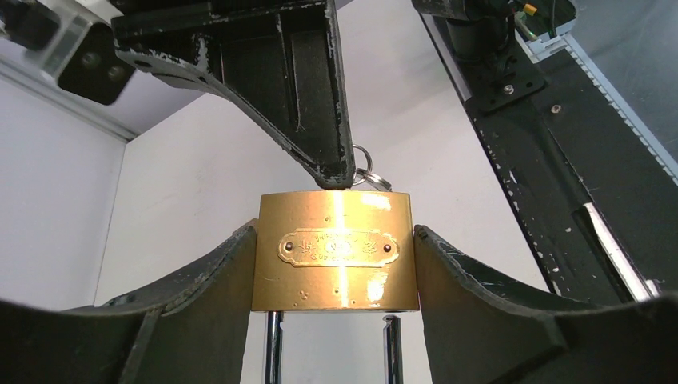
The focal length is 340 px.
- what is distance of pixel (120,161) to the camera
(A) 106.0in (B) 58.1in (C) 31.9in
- (C) 31.9in
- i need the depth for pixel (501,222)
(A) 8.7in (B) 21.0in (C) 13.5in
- (C) 13.5in
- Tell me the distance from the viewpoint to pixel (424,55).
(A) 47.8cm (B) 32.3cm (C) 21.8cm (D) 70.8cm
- (A) 47.8cm
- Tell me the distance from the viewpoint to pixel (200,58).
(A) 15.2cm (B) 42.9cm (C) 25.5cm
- (A) 15.2cm
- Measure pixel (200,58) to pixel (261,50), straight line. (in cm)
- 2.7cm
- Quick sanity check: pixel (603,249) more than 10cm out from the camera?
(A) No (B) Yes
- (B) Yes
